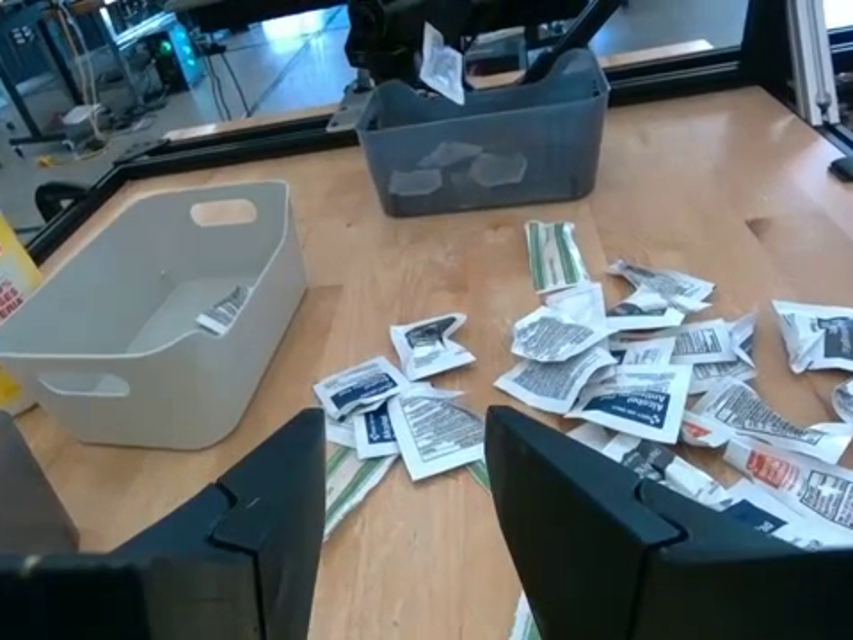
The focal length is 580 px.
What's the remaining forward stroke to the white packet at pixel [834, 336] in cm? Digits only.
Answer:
17
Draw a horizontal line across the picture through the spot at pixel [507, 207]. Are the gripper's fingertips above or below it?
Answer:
Below.
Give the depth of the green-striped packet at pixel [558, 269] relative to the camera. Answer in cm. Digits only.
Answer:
39
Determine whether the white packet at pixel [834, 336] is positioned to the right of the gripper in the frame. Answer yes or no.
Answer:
Yes.
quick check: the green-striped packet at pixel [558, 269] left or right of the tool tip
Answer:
right
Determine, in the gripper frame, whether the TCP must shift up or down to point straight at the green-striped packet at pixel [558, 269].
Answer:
down
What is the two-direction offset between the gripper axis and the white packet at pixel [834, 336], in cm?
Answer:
23 right, then 5 down
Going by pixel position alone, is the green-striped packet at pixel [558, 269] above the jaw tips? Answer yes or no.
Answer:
Yes.
